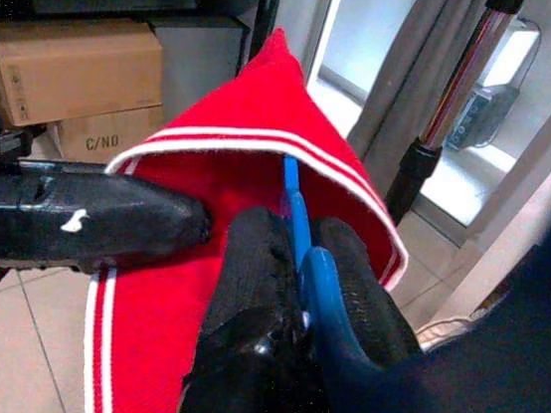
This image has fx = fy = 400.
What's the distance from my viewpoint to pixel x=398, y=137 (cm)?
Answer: Around 116.6 cm
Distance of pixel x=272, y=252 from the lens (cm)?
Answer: Around 7.4 cm
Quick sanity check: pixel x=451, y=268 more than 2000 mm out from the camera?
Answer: No
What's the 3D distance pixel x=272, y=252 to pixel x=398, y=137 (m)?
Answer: Around 1.167 m
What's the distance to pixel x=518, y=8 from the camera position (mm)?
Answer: Around 316 mm
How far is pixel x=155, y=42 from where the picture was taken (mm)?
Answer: Around 1161 mm
